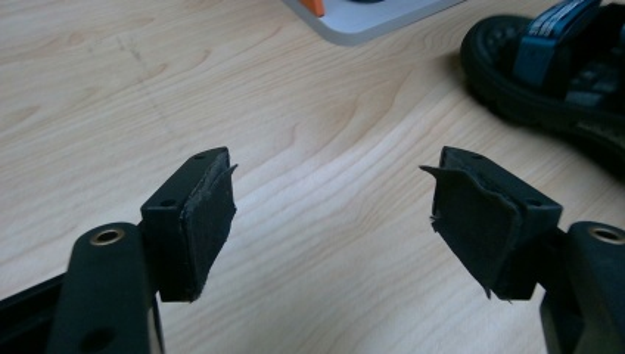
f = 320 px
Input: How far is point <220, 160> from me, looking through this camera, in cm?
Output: 9.7
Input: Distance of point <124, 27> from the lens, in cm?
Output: 24.8
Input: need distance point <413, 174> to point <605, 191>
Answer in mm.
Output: 129
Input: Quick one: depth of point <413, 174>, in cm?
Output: 20.0
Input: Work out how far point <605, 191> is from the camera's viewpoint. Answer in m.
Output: 0.207
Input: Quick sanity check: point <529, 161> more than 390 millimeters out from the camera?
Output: No
